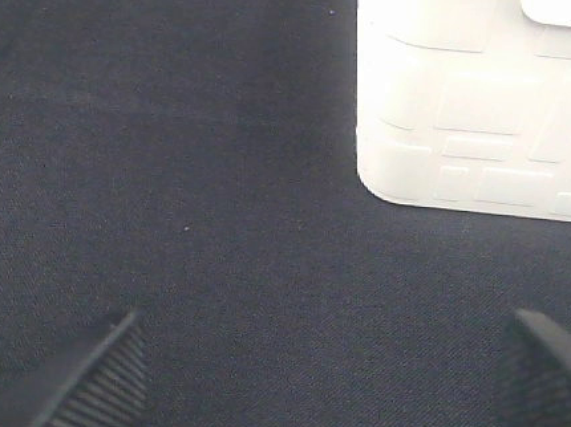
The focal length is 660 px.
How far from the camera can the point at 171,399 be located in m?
0.363

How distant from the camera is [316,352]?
37.4 centimetres

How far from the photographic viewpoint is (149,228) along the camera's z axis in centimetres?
42.6

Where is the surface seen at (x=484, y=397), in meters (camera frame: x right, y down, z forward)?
(0.106, 0.098, 0.356)

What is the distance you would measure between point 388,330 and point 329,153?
0.449 ft

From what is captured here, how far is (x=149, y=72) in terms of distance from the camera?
508 mm

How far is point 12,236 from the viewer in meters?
0.426

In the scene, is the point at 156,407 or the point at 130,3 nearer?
the point at 156,407

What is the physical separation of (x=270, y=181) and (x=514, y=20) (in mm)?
201

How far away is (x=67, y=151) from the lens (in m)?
0.465

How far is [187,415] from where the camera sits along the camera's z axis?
357 millimetres

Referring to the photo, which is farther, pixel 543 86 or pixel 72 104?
pixel 72 104

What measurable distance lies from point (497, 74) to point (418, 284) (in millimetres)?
137

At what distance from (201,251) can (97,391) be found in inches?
12.54

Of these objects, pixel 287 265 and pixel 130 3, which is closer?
pixel 287 265

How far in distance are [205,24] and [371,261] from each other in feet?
0.835

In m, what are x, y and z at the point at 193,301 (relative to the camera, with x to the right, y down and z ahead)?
(-0.054, 0.052, 0.395)

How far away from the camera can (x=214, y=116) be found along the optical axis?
18.93 inches

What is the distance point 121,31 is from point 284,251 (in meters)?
0.247

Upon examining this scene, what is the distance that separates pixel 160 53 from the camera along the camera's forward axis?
1.705ft

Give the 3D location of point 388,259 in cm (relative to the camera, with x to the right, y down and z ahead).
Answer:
(6.3, 2.8, 40.7)
